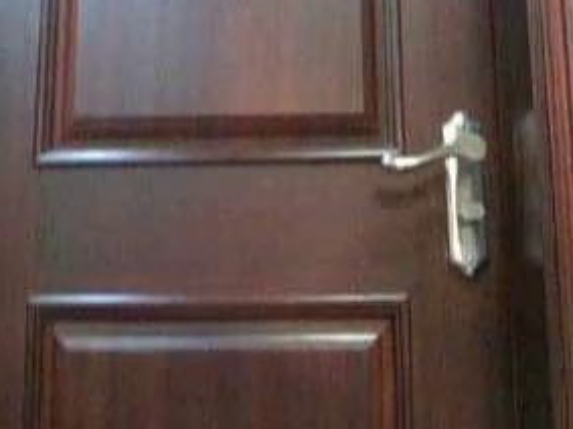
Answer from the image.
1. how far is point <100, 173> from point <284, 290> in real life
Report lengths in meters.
0.255 m
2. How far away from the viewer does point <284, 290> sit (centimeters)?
Maybe 79.6 cm.
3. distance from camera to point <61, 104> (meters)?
Roughly 0.830 m.
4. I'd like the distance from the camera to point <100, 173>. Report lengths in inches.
Depth: 32.1 in.
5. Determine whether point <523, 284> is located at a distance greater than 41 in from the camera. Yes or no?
no
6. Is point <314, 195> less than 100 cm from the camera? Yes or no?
yes
